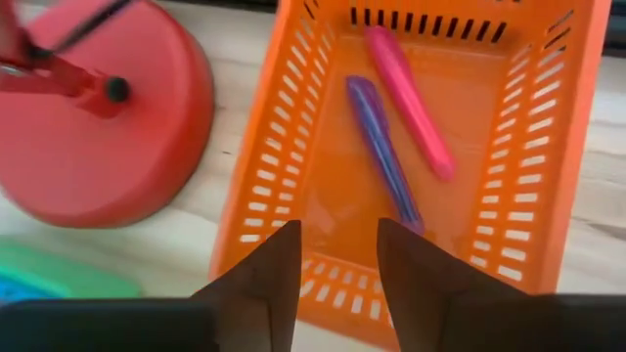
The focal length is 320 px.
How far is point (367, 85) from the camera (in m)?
0.167
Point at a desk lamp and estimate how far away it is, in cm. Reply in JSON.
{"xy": [98, 147], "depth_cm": 17.9}
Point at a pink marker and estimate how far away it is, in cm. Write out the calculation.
Location: (409, 98)
Endpoints: (374, 28), (446, 180)
Span in the image = √((446 − 374)² + (180 − 28)²) = 168 px
True span ≈ 8.9 cm
Depth = focal length × true span ÷ span in the image = 320 × 8.9 ÷ 168 = 17.0 cm
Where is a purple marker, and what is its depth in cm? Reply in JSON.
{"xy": [380, 147], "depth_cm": 16.1}
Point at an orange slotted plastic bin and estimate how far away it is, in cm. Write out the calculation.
Location: (548, 147)
Endpoints: (247, 126), (575, 191)
Span in the image = √((575 − 247)² + (191 − 126)²) = 334 px
True span ≈ 11.4 cm
Depth = focal length × true span ÷ span in the image = 320 × 11.4 ÷ 334 = 10.9 cm
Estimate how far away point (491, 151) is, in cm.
15.3
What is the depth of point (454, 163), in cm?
15.8
